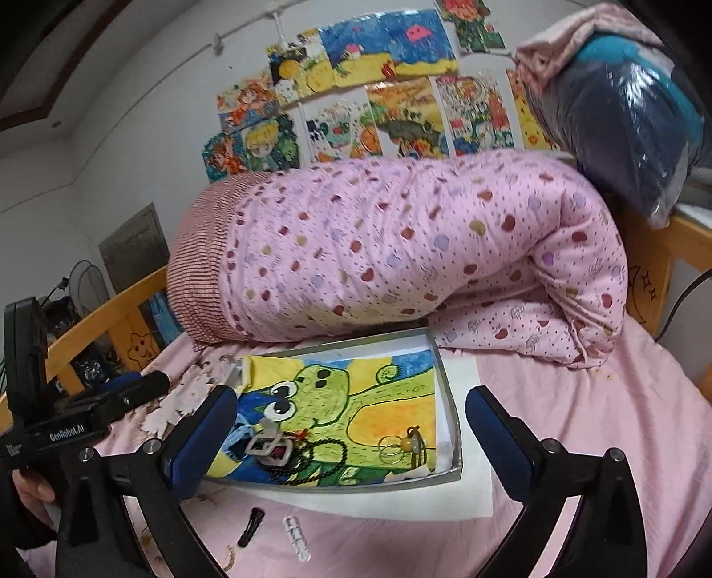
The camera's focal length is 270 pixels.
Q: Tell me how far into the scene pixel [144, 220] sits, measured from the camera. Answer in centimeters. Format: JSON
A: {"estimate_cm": 126.1}
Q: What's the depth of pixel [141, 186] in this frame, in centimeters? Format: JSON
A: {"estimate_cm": 116.2}
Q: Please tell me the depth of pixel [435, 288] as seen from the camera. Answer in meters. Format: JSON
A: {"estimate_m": 0.342}
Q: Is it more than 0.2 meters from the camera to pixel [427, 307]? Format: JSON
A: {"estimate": true}
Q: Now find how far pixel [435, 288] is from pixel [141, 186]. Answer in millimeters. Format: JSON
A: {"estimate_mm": 1755}
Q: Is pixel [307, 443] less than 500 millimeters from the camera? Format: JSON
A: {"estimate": true}
